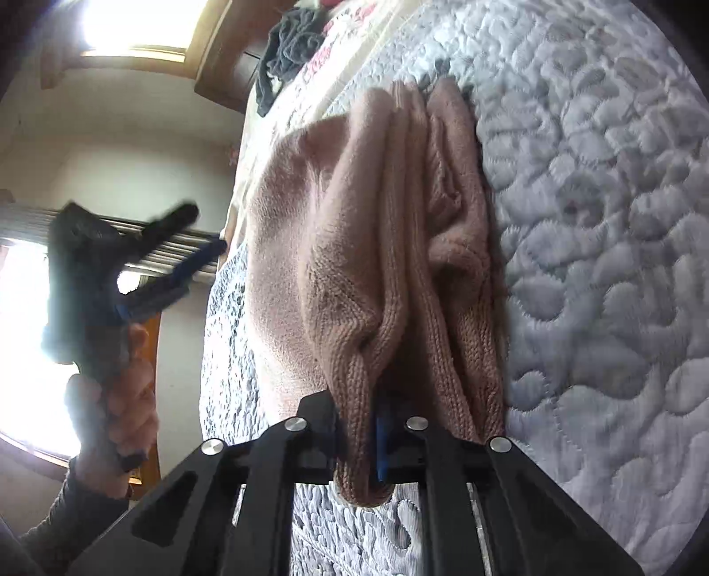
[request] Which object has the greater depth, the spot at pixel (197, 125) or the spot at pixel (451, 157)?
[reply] spot at pixel (197, 125)
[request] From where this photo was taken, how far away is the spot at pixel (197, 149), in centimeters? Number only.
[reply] 170.5
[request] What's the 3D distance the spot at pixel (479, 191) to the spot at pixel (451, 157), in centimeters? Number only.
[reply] 2.7
